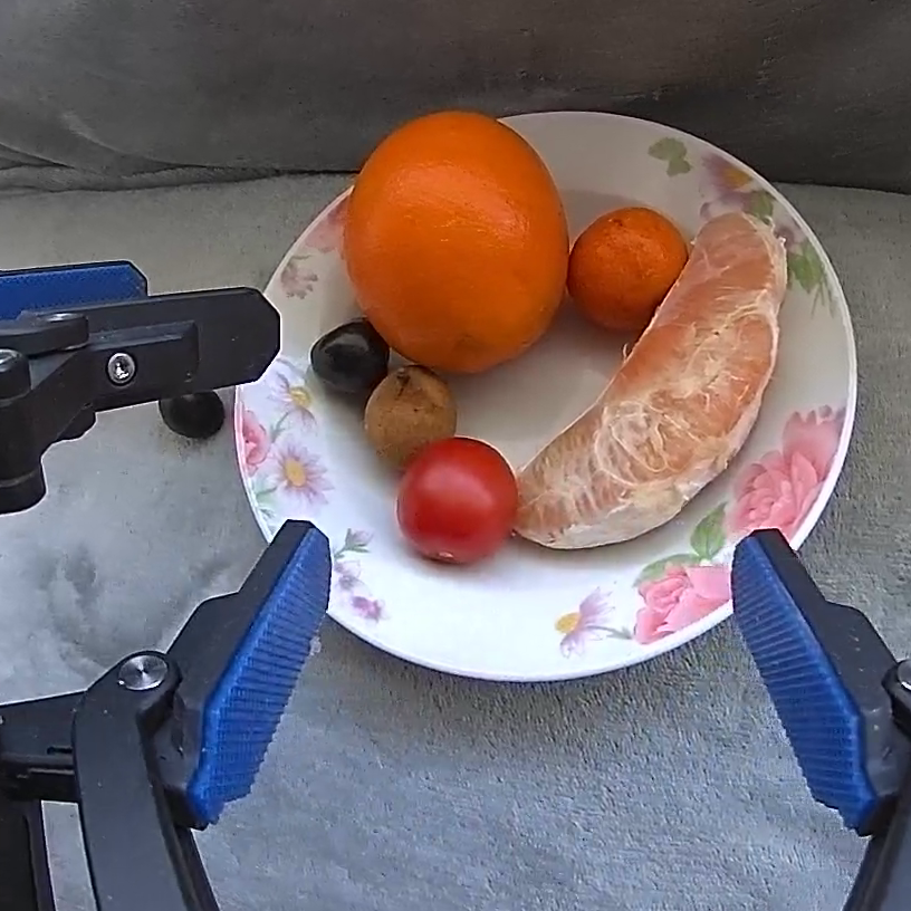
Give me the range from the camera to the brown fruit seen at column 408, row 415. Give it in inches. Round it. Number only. 7
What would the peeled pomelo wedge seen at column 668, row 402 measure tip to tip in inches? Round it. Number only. 4
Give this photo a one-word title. Fruit
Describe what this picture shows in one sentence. Black gripper fingers with blue pads surround a floral white plate holding a large orange fruit, a peeled citrus segment and several small round fruits, with another dark one lying on the grey fabric beside it.
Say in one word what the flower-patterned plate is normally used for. Serving
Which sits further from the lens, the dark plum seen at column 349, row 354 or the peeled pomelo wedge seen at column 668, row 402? dark plum
